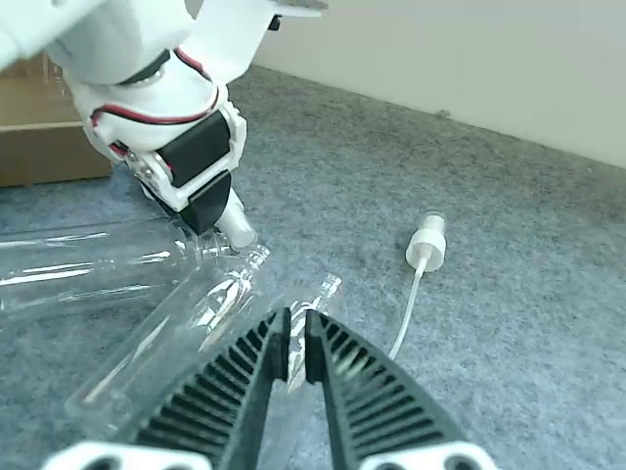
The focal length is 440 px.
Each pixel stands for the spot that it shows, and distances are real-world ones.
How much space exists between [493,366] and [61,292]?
22.7 centimetres

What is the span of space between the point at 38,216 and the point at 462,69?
1.151 feet

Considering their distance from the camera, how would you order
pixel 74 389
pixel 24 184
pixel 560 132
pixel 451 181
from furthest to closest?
pixel 560 132 > pixel 451 181 > pixel 24 184 > pixel 74 389

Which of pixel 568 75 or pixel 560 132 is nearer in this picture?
pixel 568 75

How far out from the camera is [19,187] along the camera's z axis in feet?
0.90

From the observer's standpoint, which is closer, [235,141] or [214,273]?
[235,141]

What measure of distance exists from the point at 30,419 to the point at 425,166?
302mm

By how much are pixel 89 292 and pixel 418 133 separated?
0.29 metres

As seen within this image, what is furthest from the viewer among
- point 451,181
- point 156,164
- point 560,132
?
point 560,132

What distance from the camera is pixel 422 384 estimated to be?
0.22 m

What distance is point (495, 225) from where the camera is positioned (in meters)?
0.32

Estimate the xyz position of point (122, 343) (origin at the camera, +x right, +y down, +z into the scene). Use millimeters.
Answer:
(-96, 51, 211)

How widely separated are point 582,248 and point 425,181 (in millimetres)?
121

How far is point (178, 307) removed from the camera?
0.23m

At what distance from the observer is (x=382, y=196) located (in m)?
0.32

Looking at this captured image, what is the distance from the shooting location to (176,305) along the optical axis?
0.23m

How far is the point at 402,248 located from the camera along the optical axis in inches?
11.35

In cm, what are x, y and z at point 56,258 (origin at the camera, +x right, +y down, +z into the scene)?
(-14.5, 1.3, 24.0)

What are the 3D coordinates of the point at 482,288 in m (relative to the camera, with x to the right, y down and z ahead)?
(0.098, 0.033, 0.274)

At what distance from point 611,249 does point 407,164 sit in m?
0.16

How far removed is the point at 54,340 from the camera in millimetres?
207

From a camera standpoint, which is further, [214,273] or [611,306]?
[611,306]

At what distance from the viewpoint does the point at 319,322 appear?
0.397ft
